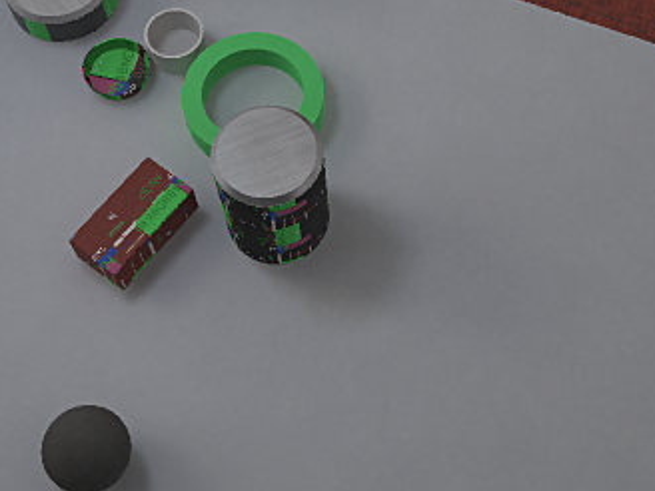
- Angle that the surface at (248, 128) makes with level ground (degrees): 0
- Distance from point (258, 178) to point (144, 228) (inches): 5
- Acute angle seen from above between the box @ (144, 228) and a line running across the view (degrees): 52
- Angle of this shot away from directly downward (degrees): 23
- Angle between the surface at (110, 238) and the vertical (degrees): 90
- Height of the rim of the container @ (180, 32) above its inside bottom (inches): 1
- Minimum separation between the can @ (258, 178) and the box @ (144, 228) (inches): 1
